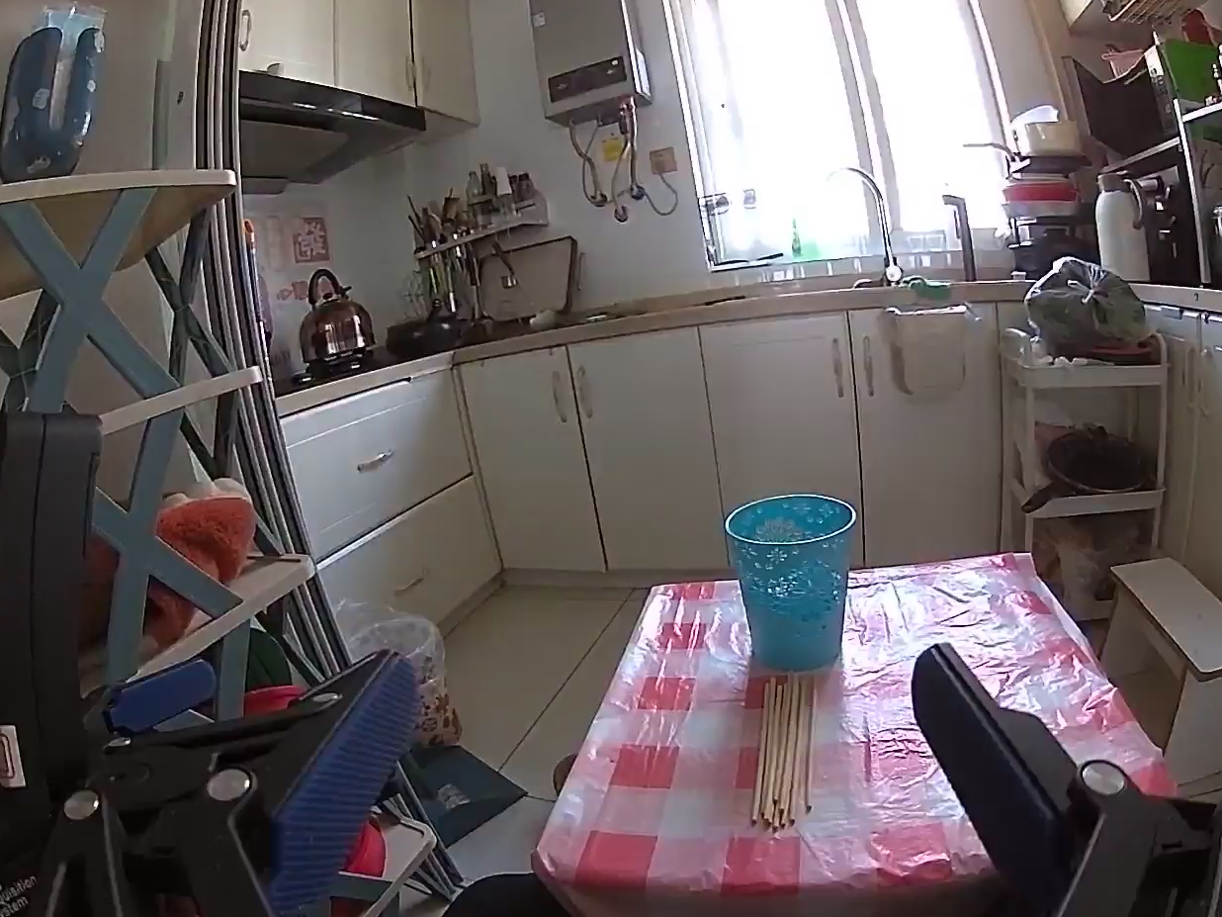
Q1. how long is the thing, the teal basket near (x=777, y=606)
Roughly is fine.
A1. 19cm

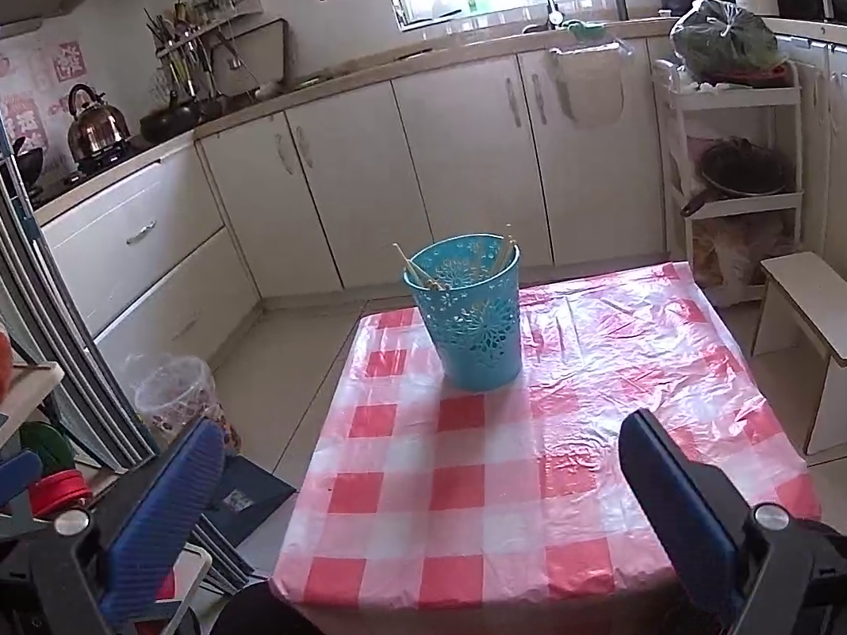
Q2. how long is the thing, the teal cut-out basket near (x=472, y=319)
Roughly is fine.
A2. 19cm

